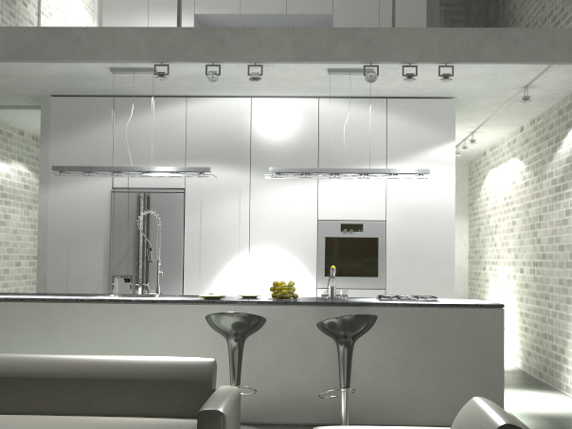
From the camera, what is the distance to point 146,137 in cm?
874

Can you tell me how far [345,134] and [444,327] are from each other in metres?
2.73

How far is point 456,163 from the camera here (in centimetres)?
1425

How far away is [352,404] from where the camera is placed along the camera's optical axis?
662 cm

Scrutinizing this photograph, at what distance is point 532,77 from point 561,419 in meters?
3.04

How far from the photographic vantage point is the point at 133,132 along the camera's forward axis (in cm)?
875

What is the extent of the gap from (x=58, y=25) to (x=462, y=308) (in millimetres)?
7809

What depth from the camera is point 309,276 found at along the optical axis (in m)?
8.58

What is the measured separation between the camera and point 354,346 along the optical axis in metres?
6.64

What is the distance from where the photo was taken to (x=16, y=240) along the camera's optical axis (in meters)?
9.40

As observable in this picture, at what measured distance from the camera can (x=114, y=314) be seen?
6.74m

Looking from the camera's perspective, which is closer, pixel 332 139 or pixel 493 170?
pixel 332 139

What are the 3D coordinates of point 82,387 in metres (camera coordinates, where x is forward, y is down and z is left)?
(5.00, 1.03, 1.21)

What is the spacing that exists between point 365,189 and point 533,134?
2.49 meters

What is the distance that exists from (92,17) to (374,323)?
298 inches

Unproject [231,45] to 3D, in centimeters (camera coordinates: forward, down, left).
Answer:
(722, -144, 47)

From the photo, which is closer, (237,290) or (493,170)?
(237,290)

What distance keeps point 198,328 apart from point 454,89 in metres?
3.52

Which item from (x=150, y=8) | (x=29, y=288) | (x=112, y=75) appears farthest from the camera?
(x=150, y=8)

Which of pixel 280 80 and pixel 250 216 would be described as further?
pixel 250 216

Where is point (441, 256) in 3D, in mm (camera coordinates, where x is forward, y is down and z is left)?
(8531, 425, -1587)

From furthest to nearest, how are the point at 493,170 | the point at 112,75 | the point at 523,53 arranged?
the point at 493,170, the point at 112,75, the point at 523,53

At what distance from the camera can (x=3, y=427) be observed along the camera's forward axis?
14.4 feet
